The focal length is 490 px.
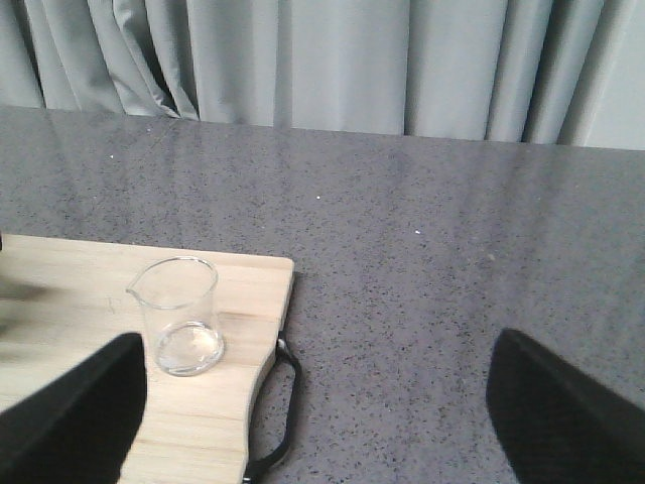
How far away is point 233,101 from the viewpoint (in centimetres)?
70.0

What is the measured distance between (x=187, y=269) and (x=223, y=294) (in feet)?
0.192

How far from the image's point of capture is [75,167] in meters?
0.576

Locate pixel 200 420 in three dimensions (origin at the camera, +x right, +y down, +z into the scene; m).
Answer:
(-0.072, 0.108, 0.284)

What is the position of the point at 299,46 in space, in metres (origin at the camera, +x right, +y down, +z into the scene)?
(-0.036, -0.247, 0.664)

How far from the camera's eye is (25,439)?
0.234 feet

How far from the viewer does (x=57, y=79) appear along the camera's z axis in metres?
0.701

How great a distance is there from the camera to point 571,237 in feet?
1.599

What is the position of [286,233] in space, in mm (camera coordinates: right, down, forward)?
(-39, 2, 479)

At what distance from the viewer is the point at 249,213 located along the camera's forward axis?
0.507 metres

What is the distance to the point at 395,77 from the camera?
2.139ft

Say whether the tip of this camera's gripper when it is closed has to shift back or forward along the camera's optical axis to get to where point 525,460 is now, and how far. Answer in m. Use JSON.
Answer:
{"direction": "back", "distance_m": 0.027}

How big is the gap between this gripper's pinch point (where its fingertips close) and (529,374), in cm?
4.5

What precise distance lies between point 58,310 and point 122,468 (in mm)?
311

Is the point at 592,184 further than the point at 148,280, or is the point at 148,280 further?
the point at 592,184

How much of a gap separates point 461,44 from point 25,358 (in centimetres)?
56.6

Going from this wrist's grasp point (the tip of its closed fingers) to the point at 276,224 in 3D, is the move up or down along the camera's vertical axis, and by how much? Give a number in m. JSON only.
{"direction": "up", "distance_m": 0.039}

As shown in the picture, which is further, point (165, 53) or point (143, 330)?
point (165, 53)

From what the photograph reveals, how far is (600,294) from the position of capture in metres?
0.416

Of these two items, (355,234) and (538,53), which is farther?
(538,53)

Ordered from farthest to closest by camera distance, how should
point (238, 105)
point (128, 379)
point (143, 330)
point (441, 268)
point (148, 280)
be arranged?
point (238, 105) > point (441, 268) > point (143, 330) > point (148, 280) > point (128, 379)

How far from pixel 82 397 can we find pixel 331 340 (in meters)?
0.290

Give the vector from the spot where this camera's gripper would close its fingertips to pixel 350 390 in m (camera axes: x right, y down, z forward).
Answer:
(0.015, 0.073, 0.209)

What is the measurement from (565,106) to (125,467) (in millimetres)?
703

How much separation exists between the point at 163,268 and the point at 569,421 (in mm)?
280

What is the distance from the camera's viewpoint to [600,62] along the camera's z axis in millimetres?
622

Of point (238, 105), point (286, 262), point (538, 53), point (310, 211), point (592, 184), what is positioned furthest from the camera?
point (238, 105)
